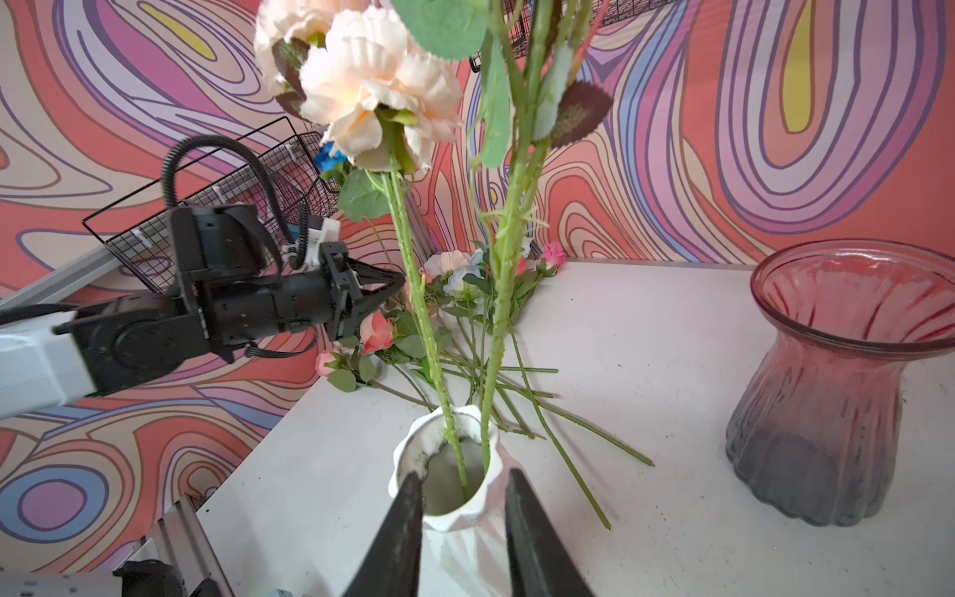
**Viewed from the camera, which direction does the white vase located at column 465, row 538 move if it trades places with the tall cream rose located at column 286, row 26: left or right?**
left

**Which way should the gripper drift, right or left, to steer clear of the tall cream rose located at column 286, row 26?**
right

